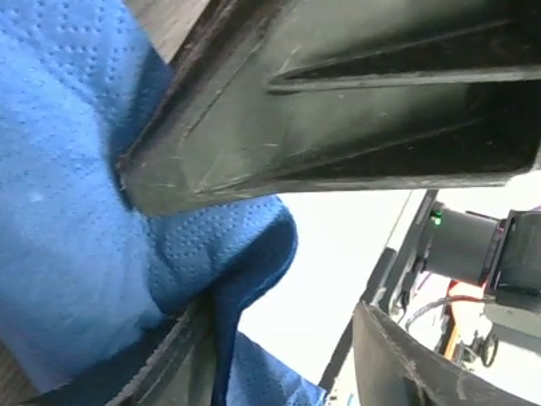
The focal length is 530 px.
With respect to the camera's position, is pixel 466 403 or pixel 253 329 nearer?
pixel 466 403

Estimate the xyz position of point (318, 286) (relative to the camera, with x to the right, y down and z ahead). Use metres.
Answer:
(0.025, 0.043, 0.266)

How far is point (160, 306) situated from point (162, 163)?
0.136 ft

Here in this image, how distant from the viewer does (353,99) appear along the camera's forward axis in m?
0.098

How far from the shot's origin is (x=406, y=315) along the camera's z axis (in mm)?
461

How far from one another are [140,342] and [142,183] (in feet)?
0.124

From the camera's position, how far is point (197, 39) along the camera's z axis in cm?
9.7

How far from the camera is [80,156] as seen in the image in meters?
0.094

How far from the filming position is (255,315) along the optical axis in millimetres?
203

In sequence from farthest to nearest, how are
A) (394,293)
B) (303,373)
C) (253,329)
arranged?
(394,293) → (303,373) → (253,329)

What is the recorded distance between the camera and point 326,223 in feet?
0.818

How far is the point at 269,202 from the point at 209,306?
0.032m

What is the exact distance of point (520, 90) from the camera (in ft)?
0.313

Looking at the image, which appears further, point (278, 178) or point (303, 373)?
point (303, 373)

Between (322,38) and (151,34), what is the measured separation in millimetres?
43

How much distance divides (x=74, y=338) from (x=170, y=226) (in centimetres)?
3.0

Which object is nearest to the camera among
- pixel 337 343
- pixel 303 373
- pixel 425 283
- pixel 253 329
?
pixel 253 329

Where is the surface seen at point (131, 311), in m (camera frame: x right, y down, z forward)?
(-0.031, 0.024, 0.115)

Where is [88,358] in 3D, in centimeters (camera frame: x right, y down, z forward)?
(-3.8, 3.3, 10.9)

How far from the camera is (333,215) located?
257 mm

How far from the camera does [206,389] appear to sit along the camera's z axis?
5.02 inches

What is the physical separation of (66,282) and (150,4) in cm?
5.8
